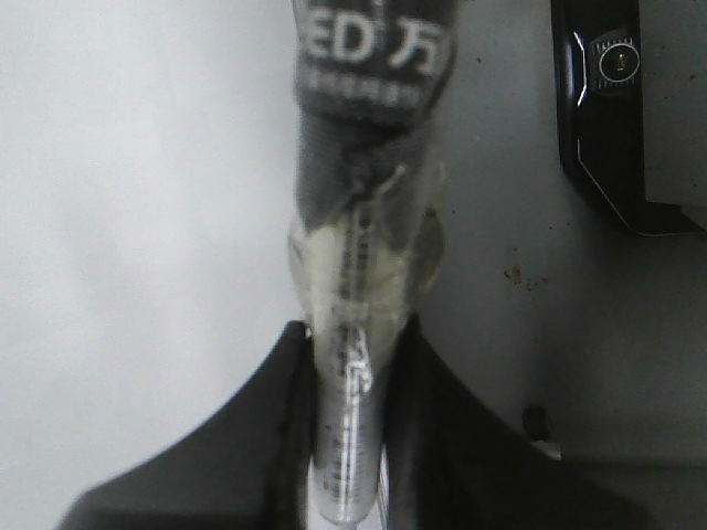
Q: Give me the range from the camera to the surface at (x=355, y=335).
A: about 10.3 centimeters
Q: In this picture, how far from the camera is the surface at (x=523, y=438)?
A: about 8.0 centimeters
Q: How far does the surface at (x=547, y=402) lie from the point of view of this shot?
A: about 104.4 centimeters
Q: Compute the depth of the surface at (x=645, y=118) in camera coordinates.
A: about 72.0 centimeters
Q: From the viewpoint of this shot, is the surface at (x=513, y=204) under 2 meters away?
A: yep
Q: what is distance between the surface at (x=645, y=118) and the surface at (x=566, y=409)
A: about 57.7 centimeters
